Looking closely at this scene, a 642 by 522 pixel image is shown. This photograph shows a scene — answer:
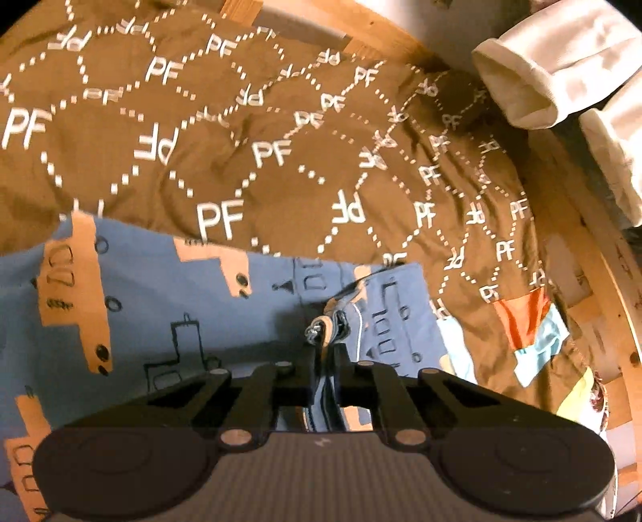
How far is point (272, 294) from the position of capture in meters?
0.183

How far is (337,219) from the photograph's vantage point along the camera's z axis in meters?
0.222

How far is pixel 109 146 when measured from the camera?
13.4cm

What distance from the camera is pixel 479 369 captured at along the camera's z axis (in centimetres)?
27.7

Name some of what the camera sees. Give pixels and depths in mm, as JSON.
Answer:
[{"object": "pants", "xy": [161, 305], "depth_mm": 143}, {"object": "brown bedspread", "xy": [281, 121], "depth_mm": 242}]

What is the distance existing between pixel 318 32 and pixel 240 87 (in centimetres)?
17.1

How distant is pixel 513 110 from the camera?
299mm

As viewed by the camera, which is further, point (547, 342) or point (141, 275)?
point (547, 342)

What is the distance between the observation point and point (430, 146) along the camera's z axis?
329mm

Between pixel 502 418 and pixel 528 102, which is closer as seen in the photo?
pixel 502 418

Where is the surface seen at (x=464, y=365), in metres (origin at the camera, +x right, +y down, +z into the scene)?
(0.143, 0.088, 0.270)

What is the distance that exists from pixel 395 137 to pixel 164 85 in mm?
263

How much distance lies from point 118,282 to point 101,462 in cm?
11.6

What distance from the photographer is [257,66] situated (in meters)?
0.254

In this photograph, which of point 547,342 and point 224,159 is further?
point 547,342

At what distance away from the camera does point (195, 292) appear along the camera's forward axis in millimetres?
157

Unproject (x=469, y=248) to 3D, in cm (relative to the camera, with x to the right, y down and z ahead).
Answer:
(17.5, -3.6, 32.6)

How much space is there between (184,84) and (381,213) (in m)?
0.216
